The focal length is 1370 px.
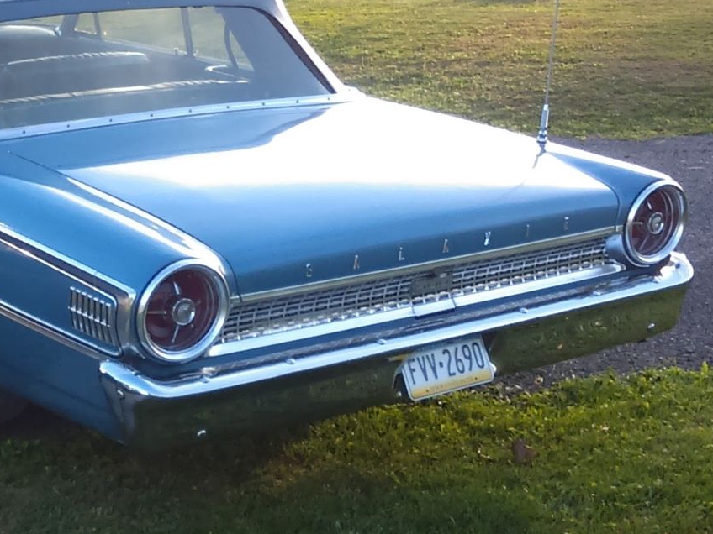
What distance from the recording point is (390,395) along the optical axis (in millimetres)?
3708

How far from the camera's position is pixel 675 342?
5545 millimetres

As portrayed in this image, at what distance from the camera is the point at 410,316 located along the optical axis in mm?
3773

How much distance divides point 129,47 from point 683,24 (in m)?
11.6

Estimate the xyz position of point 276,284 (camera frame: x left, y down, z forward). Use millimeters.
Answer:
(201, 43, 3446)

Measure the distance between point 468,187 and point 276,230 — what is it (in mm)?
714

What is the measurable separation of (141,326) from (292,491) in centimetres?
102

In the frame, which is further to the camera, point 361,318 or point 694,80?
point 694,80

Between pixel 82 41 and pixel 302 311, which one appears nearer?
pixel 302 311

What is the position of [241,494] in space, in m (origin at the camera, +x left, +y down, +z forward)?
(0.33, 0.66, 4.01)

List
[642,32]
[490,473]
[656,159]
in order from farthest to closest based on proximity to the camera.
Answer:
1. [642,32]
2. [656,159]
3. [490,473]

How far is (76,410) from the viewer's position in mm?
3484

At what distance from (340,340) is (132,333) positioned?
0.63 m

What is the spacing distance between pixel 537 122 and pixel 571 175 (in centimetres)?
597

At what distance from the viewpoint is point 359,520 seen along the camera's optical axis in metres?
3.86

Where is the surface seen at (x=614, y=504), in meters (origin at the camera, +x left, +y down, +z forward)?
(-0.72, 0.67, 4.03)

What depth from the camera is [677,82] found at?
11.9 m

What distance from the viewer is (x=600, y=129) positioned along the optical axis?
33.2 feet

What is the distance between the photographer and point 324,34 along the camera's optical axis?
14.6 metres

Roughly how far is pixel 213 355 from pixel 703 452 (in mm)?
1752

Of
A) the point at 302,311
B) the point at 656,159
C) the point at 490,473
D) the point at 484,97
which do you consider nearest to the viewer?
the point at 302,311

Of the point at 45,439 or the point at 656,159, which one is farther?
the point at 656,159

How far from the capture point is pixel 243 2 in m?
4.99
